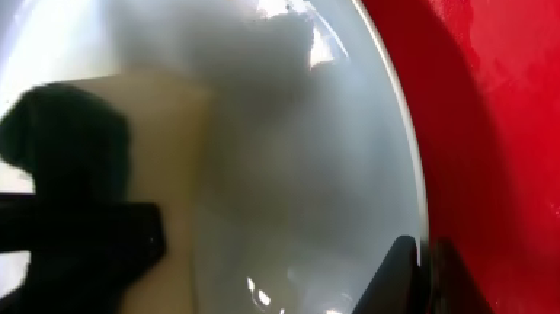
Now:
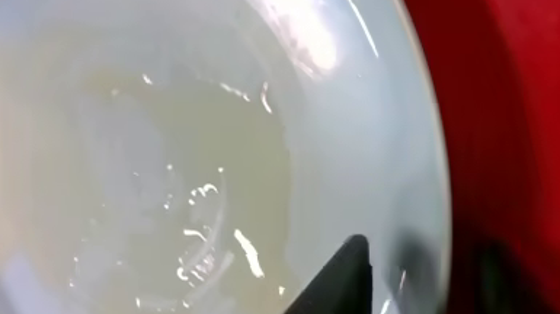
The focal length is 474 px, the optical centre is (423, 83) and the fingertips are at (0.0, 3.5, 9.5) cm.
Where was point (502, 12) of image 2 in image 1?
[479, 63]
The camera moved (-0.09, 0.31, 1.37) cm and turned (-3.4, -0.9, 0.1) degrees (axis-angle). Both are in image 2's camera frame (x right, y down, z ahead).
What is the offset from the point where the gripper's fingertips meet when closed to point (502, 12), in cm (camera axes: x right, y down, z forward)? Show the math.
In image 1: (479, 63)
Lens distortion: small
Without the rotation = (479, 63) rotated by (3.4, 0.9, -0.1) degrees = (487, 35)
Parallax in y = 35 - 12 = 23 px
Pixels from centre = 35 - 83 = -48 px
Depth = (focal length · move down - pixels from centre · move ahead) / parallax = (474 · 0.31 - (-48) · 1.37) / 23 = (146.94 - (-65.76)) / 23 = 212.7 / 23 = 9.2 cm
Right of the camera = (x - centre x) · depth / focal length = (502 - 423) · 9.2 / 474 = 1.5 cm
Down from the camera = (y - centre y) · depth / focal length = (12 - 83) · 9.2 / 474 = -1.4 cm
Offset = (right, down, depth) - fingertips = (1.5, -1.4, 9.2) - (0.0, 3.5, 9.5) = (1.5, -4.9, -0.3) cm
Would closing now pinch that exact spot? no
